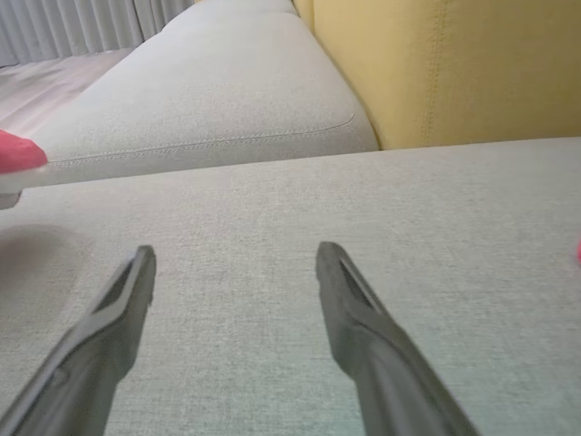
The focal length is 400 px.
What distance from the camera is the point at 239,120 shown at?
563 mm

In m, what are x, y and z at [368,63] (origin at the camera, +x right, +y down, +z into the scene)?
(0.119, -0.239, 0.650)

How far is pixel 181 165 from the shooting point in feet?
1.785

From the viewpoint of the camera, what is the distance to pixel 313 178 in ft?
1.094

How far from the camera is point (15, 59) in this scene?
3338 millimetres

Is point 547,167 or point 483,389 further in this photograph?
point 547,167

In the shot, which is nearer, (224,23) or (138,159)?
(138,159)

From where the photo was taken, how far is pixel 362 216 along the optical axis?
0.901ft

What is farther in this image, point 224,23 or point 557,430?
point 224,23

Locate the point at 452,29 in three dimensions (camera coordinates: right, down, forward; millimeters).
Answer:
(167, -196, 445)

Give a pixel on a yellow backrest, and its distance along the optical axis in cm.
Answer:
(507, 13), 42.8 cm

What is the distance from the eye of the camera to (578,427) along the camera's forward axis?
157mm

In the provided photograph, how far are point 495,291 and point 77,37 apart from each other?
159.48 inches

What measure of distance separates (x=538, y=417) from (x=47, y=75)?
138.05 inches

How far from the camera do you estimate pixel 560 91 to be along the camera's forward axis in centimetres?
47.1

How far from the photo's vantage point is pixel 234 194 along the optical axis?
317 millimetres

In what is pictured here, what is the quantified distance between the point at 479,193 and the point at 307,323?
17.0cm

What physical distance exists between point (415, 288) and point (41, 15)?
412.3 cm
